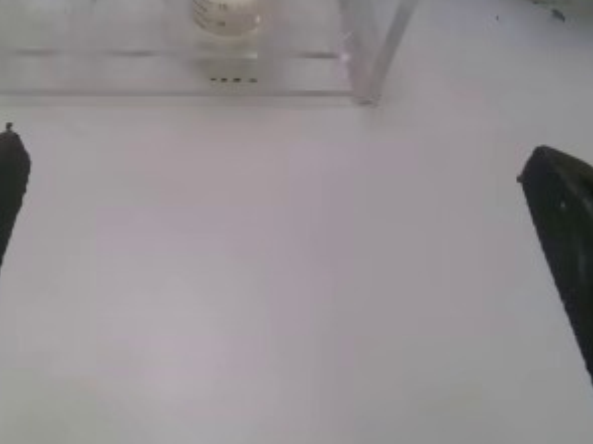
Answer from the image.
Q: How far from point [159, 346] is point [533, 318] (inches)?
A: I get 5.3 inches.
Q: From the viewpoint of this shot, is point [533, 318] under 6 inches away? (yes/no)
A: no
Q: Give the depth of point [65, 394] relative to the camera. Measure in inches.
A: Point [65, 394] sits about 8.1 inches away.
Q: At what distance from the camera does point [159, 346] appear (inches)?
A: Somewhere near 8.5 inches.
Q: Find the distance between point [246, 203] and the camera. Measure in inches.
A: Depth: 9.6 inches.
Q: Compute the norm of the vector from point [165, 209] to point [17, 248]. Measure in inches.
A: They're about 2.1 inches apart.
